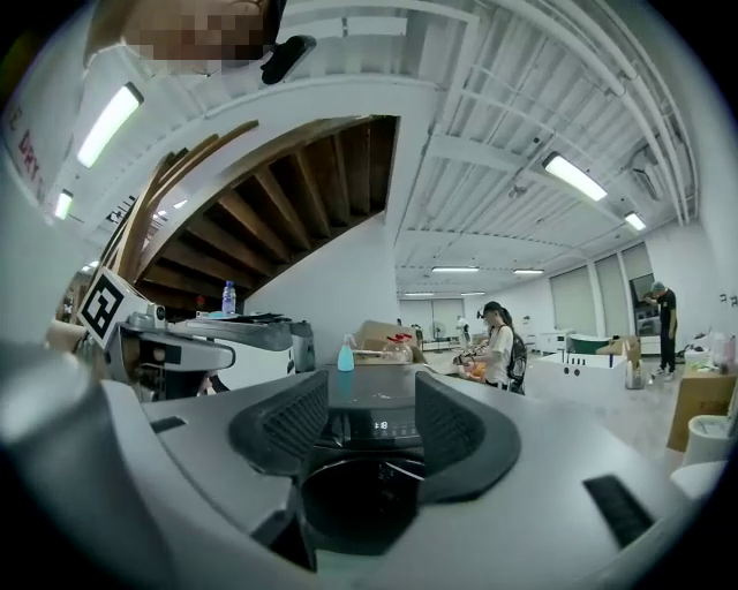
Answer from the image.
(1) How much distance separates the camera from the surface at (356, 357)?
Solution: Depth: 1.21 m.
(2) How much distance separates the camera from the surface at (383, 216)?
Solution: Depth: 2.22 m.
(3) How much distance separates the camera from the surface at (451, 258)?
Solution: Depth: 3.90 m.
